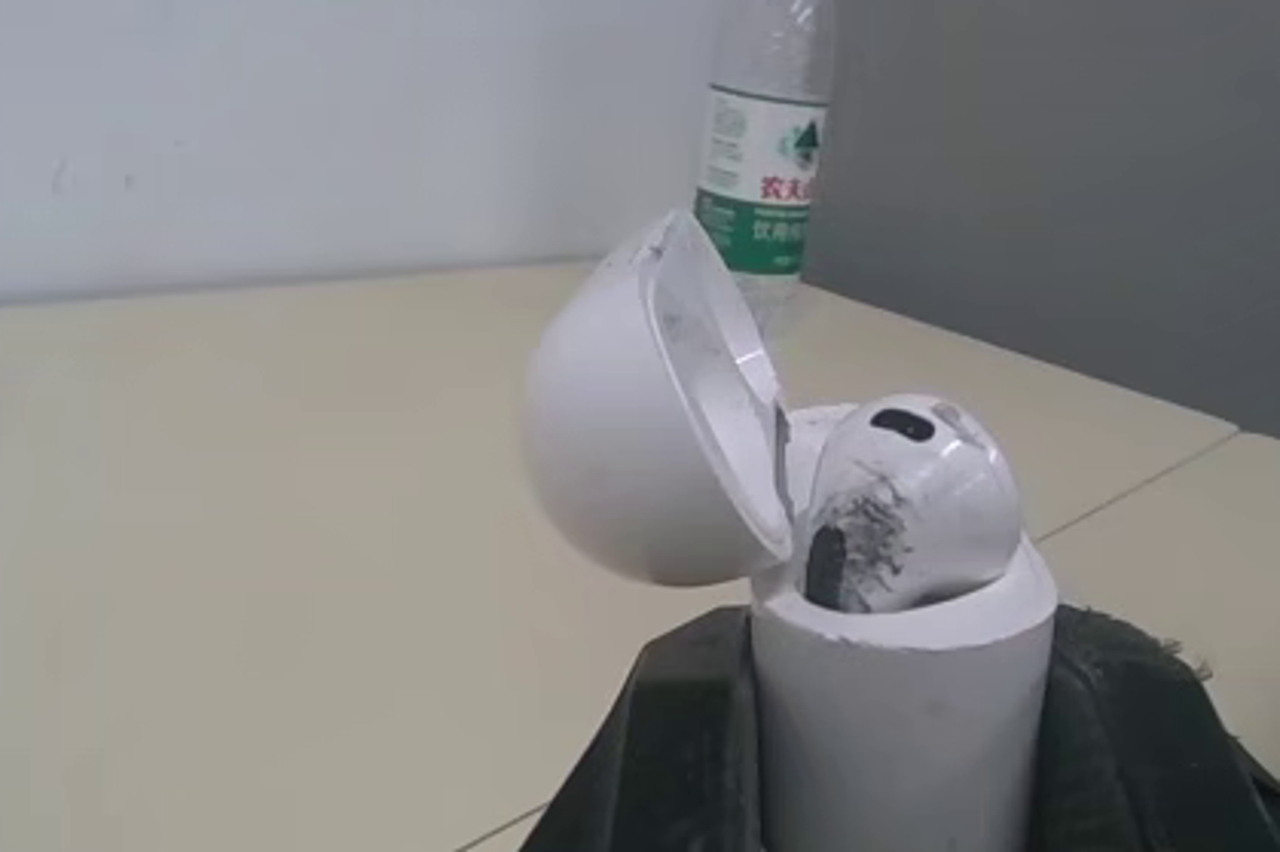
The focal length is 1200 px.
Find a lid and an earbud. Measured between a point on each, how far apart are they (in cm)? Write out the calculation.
Lid: at (652, 422), depth ≈ 7.3 cm
Earbud: at (911, 520), depth ≈ 7.5 cm
Gap in the image plane ≈ 1.7 cm
Depth gap = 7.5 - 7.3 = 0.2 cm
Total distance = √(gap in the image plane² + depth gap²) = √(1.7² + 0.2²) = 1.7 cm
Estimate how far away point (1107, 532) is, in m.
0.487
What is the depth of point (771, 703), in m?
0.080
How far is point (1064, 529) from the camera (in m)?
0.483
